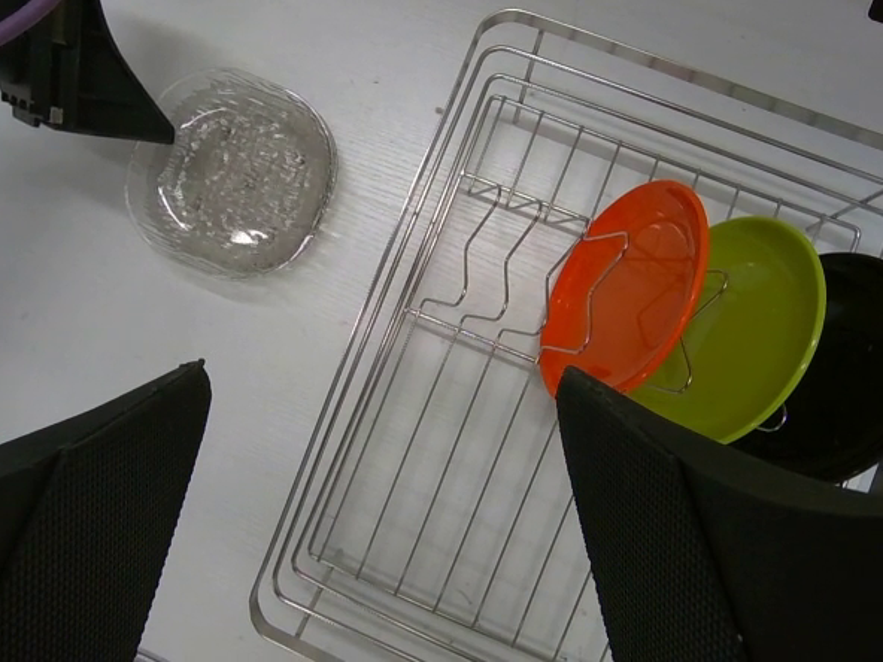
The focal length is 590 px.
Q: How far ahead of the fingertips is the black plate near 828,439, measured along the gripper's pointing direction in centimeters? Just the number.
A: 6.6
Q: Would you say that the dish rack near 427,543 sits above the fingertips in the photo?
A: no
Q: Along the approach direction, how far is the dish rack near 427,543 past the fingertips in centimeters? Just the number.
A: 6.1
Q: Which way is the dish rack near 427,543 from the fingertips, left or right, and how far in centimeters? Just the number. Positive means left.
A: -2.2
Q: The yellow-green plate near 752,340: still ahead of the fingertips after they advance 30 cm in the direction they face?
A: no
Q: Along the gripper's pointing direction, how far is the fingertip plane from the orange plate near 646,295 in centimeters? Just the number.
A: 13.4
